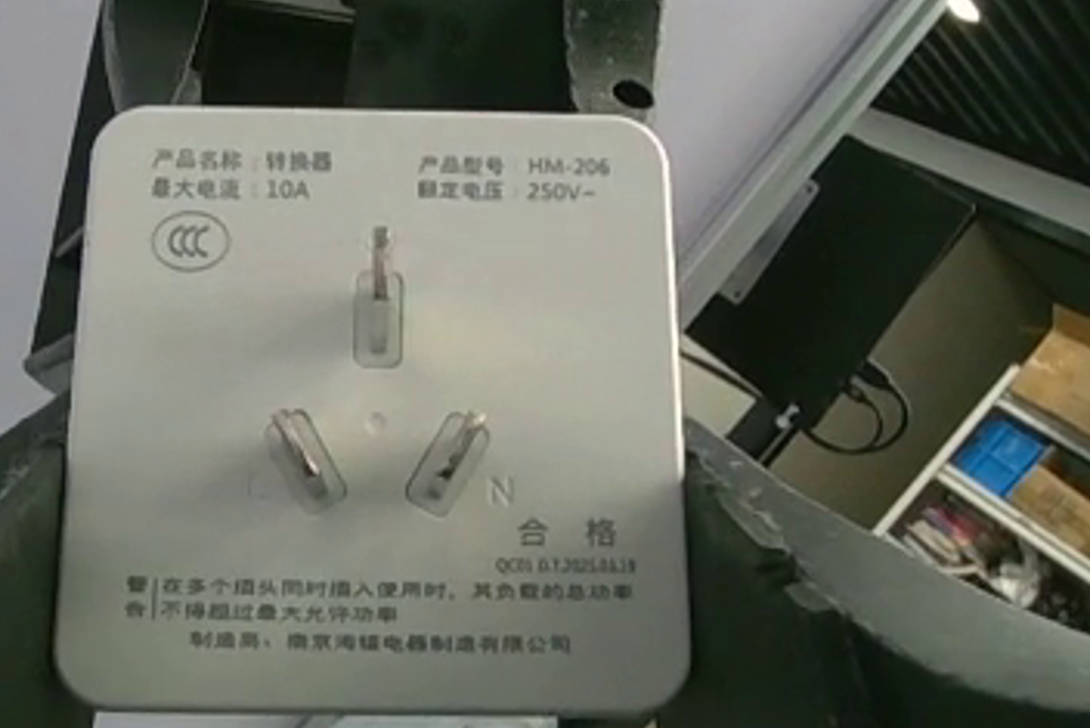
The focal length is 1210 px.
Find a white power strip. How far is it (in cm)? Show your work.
Position in the image: (376, 382)
Edge pixels: (74, 405), (680, 418)
Span in the image = √((680 − 74)² + (418 − 405)²) = 606 px
Real span ≈ 6.0 cm
Distance = focal length × real span ÷ span in the image = 1210 × 6.0 ÷ 606 = 12.0 cm
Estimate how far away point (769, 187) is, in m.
0.85
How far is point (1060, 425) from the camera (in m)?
3.80
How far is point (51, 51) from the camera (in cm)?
65.3
